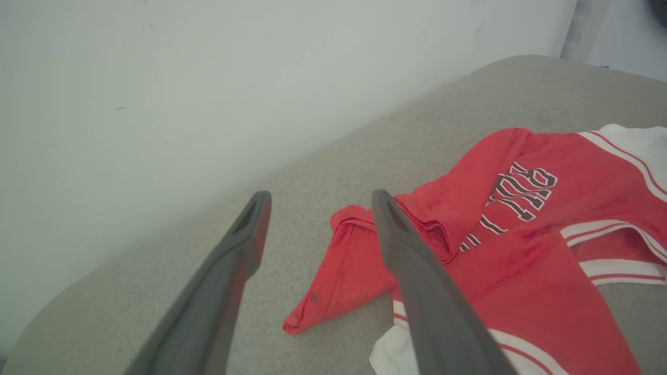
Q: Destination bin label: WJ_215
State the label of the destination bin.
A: The destination bin is labelled WJ_215.
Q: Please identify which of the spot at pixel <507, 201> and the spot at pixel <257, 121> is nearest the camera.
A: The spot at pixel <507, 201>
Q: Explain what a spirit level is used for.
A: A spirit level is used to check whether a surface is perfectly horizontal or vertical.
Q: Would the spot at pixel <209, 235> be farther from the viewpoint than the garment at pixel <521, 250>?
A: Yes
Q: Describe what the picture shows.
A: Crumpled sports-style fabric with striped trim and lettering lies on a plain surface beside a pale wall, with a gripper reaching in from the bottom edge.
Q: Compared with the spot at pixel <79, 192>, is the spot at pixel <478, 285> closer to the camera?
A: Yes
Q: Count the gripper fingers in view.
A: There are two gripper fingers in view.
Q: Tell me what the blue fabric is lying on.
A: The fabric is red; it's on a grey surface.
